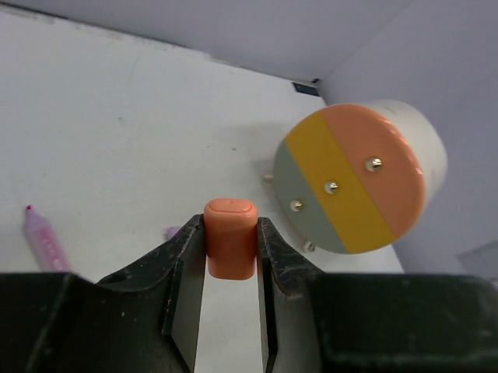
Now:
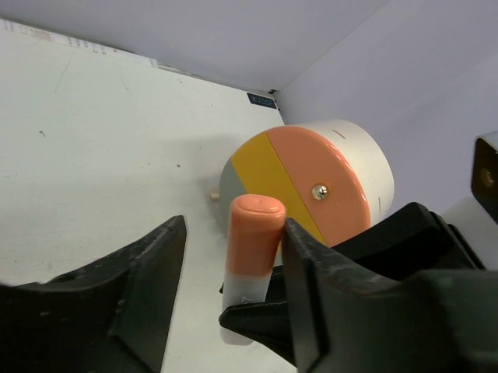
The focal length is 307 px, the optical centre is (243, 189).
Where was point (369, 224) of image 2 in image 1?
[423, 196]
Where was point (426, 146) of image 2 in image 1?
[479, 125]
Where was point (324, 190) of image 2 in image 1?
[377, 163]
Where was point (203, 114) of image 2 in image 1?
[253, 102]
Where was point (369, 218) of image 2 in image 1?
[424, 190]
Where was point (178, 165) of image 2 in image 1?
[234, 149]
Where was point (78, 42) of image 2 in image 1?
[143, 40]
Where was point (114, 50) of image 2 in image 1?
[173, 47]
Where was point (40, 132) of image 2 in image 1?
[119, 118]
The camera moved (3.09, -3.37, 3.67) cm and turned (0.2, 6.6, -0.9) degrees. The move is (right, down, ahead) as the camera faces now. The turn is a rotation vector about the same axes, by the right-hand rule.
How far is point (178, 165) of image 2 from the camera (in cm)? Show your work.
Same point in image 1: (234, 149)
Lens distortion: small
Corrected for the turn = (234, 149) rotated by (-0.2, -6.6, 0.9) degrees = (199, 149)
Disparity in x = 199 - 178 = 21 px
Pixels from centre = 199 - 243 = -44 px
Depth = (focal length × move right - pixels from centre × move ahead) / disparity = (307 × 3.09 - (-44) × 3.67) / 21 = (948.63 - (-161.48)) / 21 = 1110.11 / 21 = 52.9 cm
